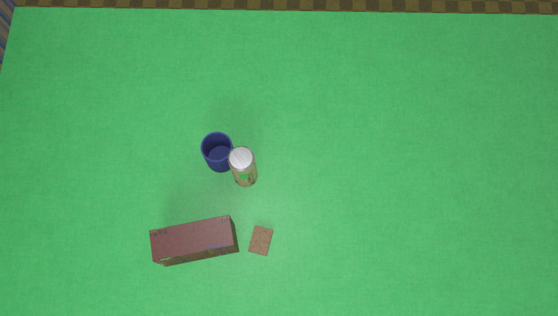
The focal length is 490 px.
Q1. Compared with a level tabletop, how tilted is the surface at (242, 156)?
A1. 0 degrees.

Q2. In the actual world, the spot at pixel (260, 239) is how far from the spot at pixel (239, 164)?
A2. 179 mm.

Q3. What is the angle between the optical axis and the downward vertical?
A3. 18 degrees.

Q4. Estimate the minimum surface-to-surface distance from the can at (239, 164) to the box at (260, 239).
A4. 87 mm.

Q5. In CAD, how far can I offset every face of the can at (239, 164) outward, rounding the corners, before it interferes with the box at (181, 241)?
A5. 83 mm.

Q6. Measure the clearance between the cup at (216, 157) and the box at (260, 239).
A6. 138 mm.

